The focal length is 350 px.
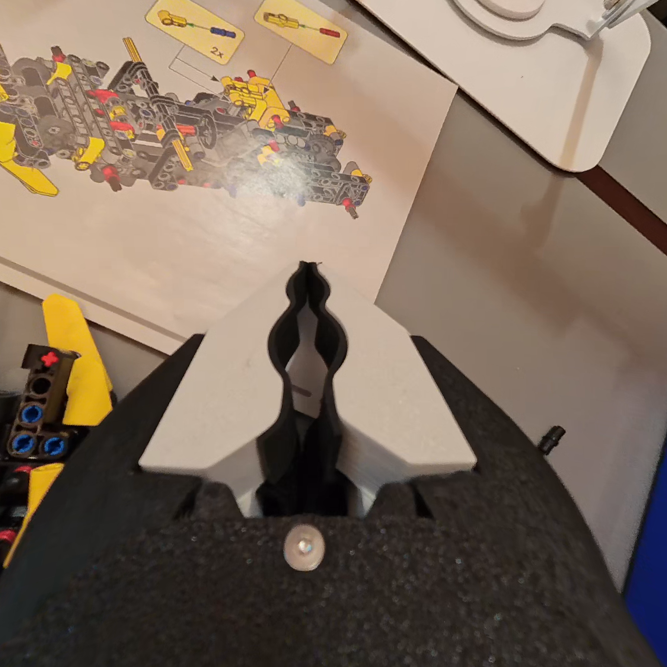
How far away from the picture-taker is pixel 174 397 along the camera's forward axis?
77 millimetres

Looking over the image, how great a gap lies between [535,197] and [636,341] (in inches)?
3.82

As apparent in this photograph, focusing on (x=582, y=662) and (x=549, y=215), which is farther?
(x=549, y=215)

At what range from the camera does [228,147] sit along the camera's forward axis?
0.146 m

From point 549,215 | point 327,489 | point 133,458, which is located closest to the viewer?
point 133,458

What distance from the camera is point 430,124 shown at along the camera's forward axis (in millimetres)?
181

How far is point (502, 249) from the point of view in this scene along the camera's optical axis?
187 millimetres

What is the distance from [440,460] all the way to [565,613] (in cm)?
2.5

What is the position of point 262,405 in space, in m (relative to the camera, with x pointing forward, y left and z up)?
(0.076, 0.016, -0.015)

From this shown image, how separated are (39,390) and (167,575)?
86mm

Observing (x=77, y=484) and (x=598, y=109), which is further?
(x=598, y=109)

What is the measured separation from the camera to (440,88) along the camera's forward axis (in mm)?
187

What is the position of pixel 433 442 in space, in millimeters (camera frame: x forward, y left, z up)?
(71, -19, -21)

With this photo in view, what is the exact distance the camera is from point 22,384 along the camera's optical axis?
0.380 feet

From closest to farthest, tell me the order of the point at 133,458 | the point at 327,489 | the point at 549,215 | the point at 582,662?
the point at 582,662 → the point at 133,458 → the point at 327,489 → the point at 549,215

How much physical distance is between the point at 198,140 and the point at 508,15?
20.1 cm

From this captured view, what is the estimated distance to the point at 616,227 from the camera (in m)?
0.215

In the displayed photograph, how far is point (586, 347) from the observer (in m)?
0.195

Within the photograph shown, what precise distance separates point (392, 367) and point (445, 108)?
0.171 metres

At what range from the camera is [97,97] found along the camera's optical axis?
13.1 centimetres

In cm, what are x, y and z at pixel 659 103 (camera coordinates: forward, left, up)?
(24.3, -22.3, 15.9)

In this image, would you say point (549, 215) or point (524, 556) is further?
point (549, 215)

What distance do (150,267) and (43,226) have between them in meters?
0.040
